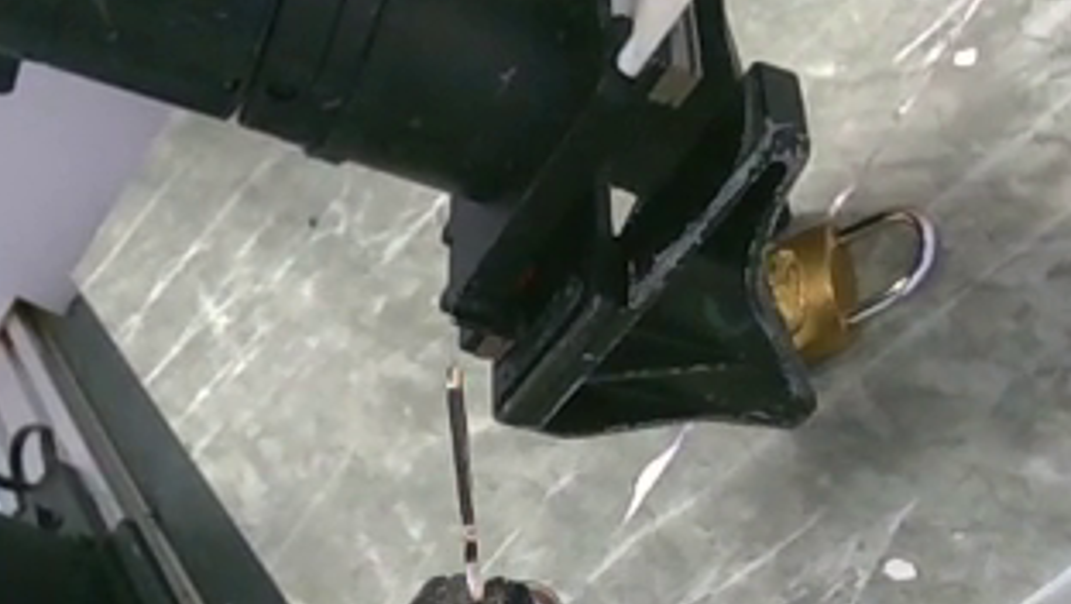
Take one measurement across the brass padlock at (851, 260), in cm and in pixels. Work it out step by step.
True size ~ 2.8 cm
Opposite edges: (831, 220), (877, 313)
Size in pixels = sqrt((877 - 831)**2 + (313 - 220)**2) = 104 px
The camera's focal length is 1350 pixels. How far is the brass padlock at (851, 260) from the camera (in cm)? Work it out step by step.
Depth = focal length * true size / size in pixels = 1350 * 2.8 / 104 = 36.3 cm
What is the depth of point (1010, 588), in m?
0.286
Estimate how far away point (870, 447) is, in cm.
32.6
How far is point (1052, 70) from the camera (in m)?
0.334
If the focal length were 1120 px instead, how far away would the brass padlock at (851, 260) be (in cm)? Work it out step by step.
Depth = focal length * true size / size in pixels = 1120 * 2.8 / 104 = 30.2 cm
